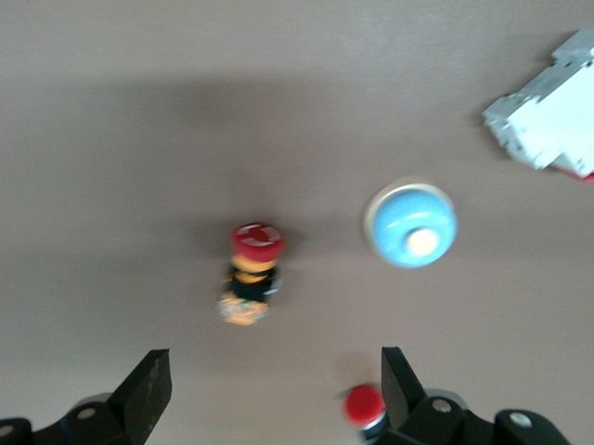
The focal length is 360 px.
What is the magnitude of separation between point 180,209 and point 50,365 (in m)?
0.22

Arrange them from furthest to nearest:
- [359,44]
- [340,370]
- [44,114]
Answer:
1. [340,370]
2. [44,114]
3. [359,44]

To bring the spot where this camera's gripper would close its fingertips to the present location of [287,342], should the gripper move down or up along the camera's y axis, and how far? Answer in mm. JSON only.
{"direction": "down", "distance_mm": 49}

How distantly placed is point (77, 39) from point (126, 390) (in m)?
0.23

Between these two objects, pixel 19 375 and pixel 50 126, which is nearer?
pixel 50 126

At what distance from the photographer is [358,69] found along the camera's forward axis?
238mm

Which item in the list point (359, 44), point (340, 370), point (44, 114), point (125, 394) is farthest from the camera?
point (340, 370)

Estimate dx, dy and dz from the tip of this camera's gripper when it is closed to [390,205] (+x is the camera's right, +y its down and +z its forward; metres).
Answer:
(0.075, -0.073, 0.089)

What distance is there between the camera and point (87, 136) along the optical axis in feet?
0.85

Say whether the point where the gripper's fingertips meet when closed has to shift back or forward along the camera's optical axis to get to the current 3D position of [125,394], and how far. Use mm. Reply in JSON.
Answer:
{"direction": "back", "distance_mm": 49}

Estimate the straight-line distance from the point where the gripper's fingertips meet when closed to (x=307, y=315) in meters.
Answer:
0.16

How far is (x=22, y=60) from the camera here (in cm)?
24.1

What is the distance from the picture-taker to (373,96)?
24.4 centimetres

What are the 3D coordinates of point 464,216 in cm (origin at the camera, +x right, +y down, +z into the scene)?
(12.8, -0.6, 27.7)

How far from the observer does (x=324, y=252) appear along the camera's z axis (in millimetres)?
292

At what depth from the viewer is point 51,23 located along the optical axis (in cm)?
23.2

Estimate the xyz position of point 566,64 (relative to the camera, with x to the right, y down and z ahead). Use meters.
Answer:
(0.164, -0.098, 0.219)

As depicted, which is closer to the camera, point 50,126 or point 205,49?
point 205,49

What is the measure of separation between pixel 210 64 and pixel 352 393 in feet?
1.02

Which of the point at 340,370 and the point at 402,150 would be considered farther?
the point at 340,370

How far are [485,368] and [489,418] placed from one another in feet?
0.22

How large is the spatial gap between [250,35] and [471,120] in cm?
16.1

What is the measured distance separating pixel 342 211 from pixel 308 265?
5.4cm

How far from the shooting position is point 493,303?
306 millimetres

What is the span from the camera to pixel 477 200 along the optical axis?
0.891ft

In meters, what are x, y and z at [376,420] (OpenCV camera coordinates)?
(0.070, 0.178, 0.322)

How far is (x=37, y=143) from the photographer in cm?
26.3
